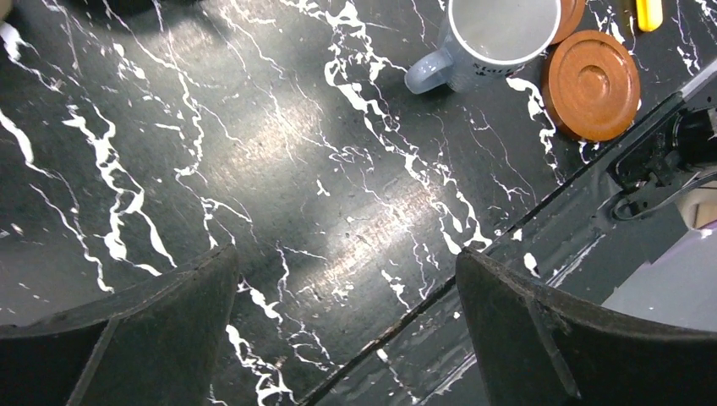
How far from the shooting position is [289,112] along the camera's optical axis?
299mm

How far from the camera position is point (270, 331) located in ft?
0.961

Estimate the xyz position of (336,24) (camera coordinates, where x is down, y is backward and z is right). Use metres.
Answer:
(-0.155, -0.309, -0.013)

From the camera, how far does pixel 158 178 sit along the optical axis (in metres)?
0.276

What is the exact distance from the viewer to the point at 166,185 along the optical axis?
0.277m

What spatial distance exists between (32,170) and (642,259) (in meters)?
0.553

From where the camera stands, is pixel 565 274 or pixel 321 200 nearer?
pixel 321 200

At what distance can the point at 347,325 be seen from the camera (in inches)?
12.10

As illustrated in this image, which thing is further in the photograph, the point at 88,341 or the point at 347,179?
the point at 347,179

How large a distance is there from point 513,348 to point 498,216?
0.264 meters

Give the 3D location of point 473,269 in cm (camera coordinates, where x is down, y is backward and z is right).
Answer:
(2.2, -12.8, 4.3)

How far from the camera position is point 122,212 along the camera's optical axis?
0.885 ft

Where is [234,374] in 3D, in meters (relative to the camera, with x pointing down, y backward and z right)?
(0.132, -0.286, -0.092)

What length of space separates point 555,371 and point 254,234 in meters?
0.246

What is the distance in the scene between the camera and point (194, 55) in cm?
28.3

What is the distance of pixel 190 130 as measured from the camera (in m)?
0.282

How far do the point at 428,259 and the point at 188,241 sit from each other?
0.200 metres

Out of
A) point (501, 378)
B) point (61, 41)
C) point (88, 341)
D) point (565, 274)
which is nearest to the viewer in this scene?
point (88, 341)

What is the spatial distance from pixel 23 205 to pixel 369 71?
0.917 feet

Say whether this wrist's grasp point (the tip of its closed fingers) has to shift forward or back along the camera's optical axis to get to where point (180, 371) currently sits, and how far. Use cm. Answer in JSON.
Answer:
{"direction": "back", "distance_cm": 4.9}

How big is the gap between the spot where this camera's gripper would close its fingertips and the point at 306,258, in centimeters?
15.7

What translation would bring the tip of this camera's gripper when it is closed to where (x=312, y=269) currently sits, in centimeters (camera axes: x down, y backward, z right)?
(3.4, -15.2, -3.0)

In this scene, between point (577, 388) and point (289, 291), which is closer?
point (577, 388)

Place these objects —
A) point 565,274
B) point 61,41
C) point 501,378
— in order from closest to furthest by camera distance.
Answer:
point 501,378 < point 61,41 < point 565,274

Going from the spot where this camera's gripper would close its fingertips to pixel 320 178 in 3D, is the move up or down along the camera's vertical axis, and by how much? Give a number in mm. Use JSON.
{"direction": "up", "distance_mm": 41}

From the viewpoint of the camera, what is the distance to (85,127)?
265mm

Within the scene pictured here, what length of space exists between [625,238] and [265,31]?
402 mm
